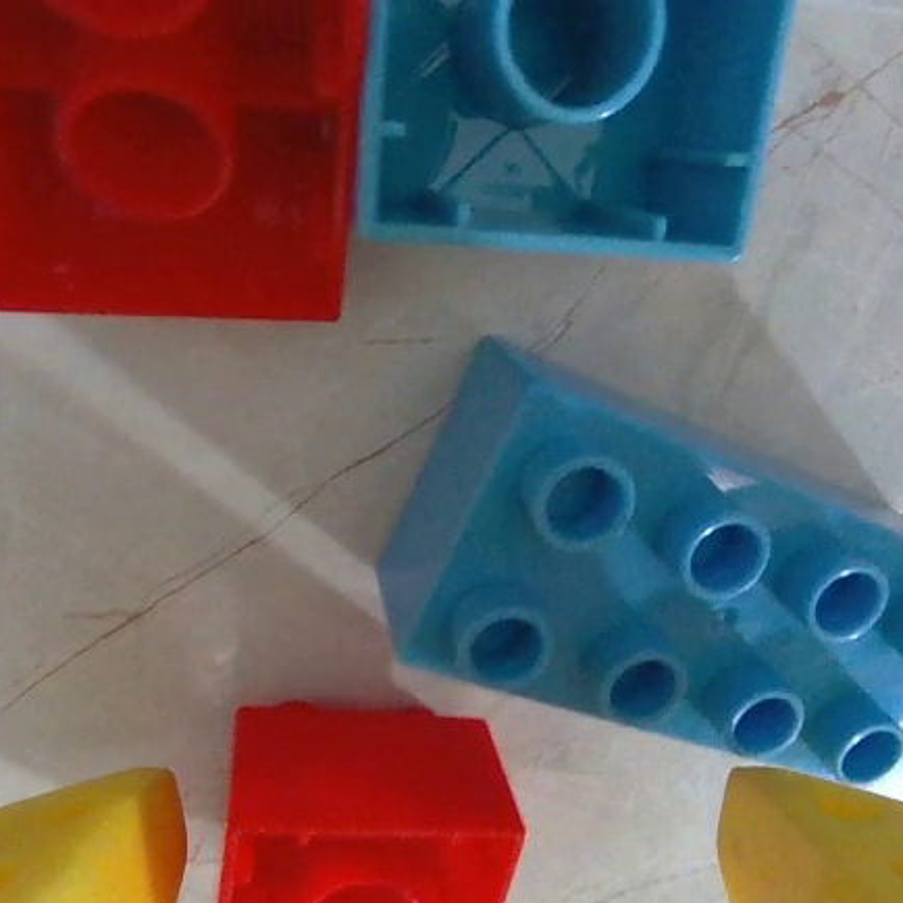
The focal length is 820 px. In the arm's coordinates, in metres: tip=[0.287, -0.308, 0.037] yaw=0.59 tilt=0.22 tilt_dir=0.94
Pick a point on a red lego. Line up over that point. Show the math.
Red lego: at (136, 157)
Where the gripper would land: (452, 811)
Gap right in the picture: about -0.024 m
Gap up in the picture: about 0.068 m
Picture right, in the arm's axes = (cos(yaw), sin(yaw)) = (cos(0.59), sin(0.59)) = (0.831, 0.556)
Picture up, in the arm's axes = (-sin(yaw), cos(yaw)) = (-0.556, 0.831)
Move = gap right * picture right + gap up * picture up = -0.024 * (0.831, 0.556) + 0.068 * (-0.556, 0.831) = (-0.058, 0.043) m
Target = tip + move = (0.287, -0.308) + (-0.058, 0.043) = (0.229, -0.265) m
Distance to move = sqrt((-0.058)^2 + 0.043^2) = 0.072 m
Lined up already (within 0.02 m)? 0.072 >= 0.02, so no
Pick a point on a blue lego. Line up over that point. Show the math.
Blue lego: at (594, 556)
Where the gripper would land: (452, 811)
Gap right in the picture: about 0.014 m
Gap up in the picture: about 0.033 m
Picture right, in the arm's axes = (cos(yaw), sin(yaw)) = (cos(0.59), sin(0.59)) = (0.831, 0.556)
Picture up, in the arm's axes = (-sin(yaw), cos(yaw)) = (-0.556, 0.831)
Move = gap right * picture right + gap up * picture up = 0.014 * (0.831, 0.556) + 0.033 * (-0.556, 0.831) = (-0.007, 0.035) m
Target = tip + move = (0.287, -0.308) + (-0.007, 0.035) = (0.280, -0.273) m
Distance to move = sqrt((-0.007)^2 + 0.035^2) = 0.036 m
Lined up already (within 0.02 m)? 0.036 >= 0.02, so no
